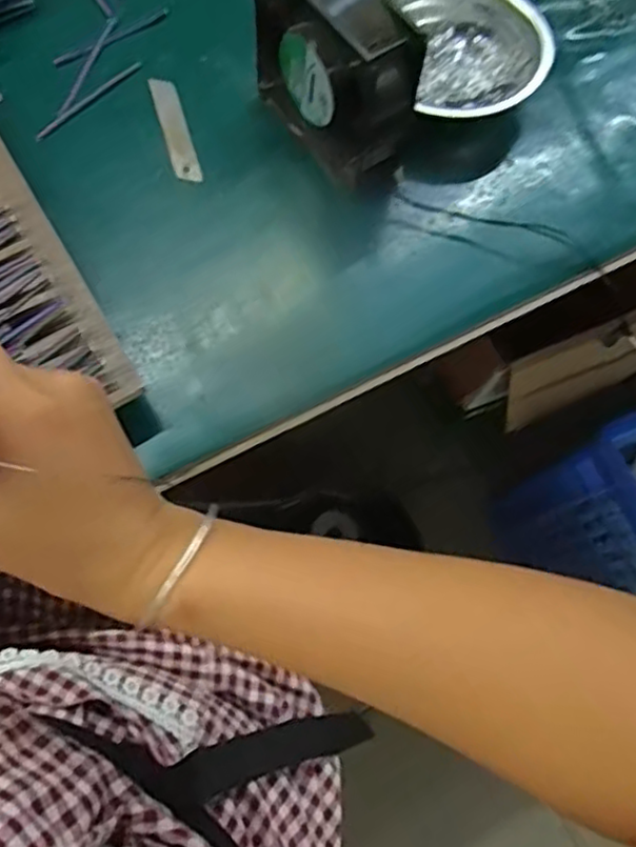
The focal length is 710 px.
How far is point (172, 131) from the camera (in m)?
0.517
